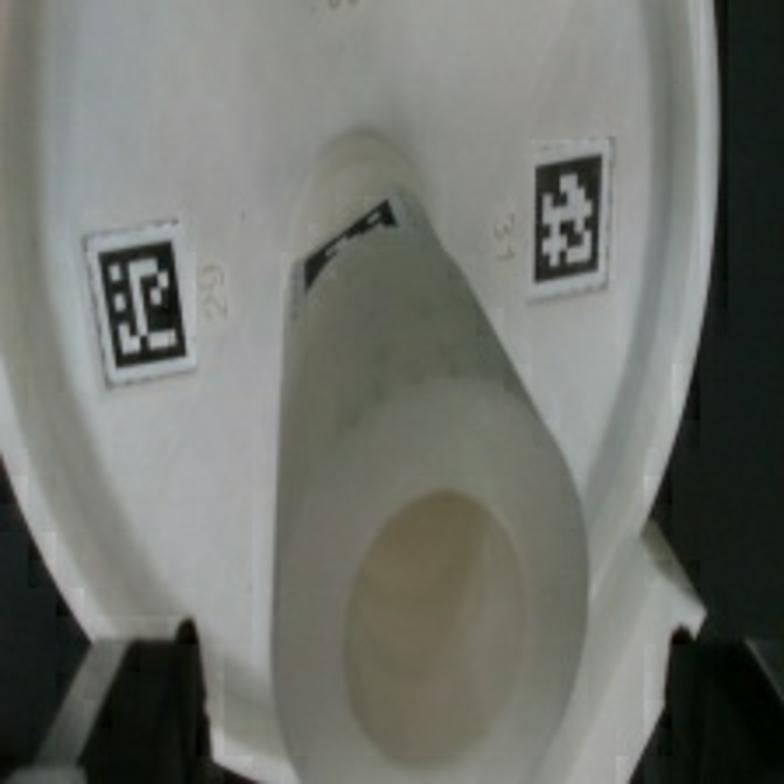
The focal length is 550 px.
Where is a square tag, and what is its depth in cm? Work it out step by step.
Location: (134, 274)
Endpoints: (95, 311), (181, 298)
Size in the image = √((181 − 95)² + (311 − 298)²) = 87 px
True size ≈ 2.4 cm
Depth = focal length × true size / size in the image = 550 × 2.4 / 87 = 15.2 cm
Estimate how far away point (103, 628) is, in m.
0.168
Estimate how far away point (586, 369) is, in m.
0.182
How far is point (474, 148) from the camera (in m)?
0.162
